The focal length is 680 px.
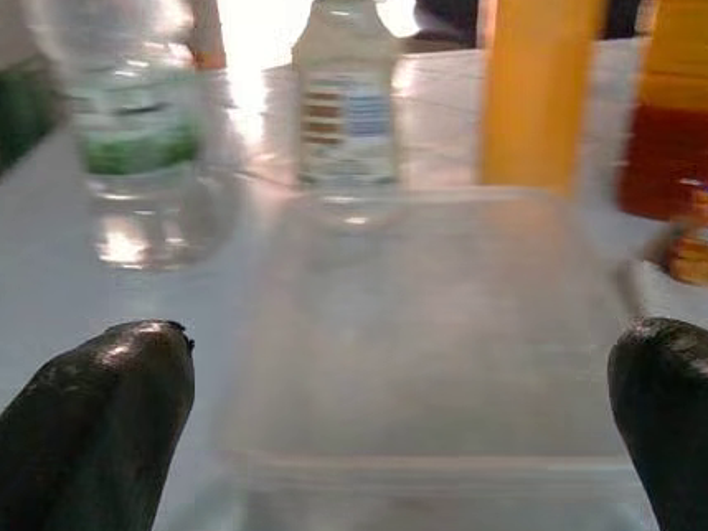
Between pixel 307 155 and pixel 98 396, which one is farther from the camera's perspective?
pixel 307 155

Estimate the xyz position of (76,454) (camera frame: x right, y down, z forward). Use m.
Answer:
(-0.027, 0.018, 0.064)

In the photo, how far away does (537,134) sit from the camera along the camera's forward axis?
1.095ft

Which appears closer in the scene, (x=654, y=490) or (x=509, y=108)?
(x=654, y=490)

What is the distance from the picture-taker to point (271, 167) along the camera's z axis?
474mm

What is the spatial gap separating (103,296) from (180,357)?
244 millimetres

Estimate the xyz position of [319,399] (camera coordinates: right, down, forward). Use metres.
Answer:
(-0.012, 0.048, 0.237)

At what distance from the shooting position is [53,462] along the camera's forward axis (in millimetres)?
62

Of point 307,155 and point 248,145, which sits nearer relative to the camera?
point 307,155

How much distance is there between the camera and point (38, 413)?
0.068 meters

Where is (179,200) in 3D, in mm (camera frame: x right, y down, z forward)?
(-83, -30, 322)

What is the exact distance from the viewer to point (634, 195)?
375mm

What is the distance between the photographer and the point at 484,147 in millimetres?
350

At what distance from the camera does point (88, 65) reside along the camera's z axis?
284mm

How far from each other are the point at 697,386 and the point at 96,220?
300 millimetres

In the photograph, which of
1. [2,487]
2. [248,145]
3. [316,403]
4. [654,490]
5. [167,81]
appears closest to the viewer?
[2,487]

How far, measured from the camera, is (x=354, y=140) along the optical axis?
0.332 m

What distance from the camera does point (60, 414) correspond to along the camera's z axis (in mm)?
67

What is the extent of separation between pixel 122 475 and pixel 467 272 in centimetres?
25.4

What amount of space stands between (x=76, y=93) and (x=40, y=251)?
11.5 cm

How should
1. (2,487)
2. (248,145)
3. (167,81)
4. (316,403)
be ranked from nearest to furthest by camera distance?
(2,487), (316,403), (167,81), (248,145)

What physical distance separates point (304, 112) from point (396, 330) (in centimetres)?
12.3
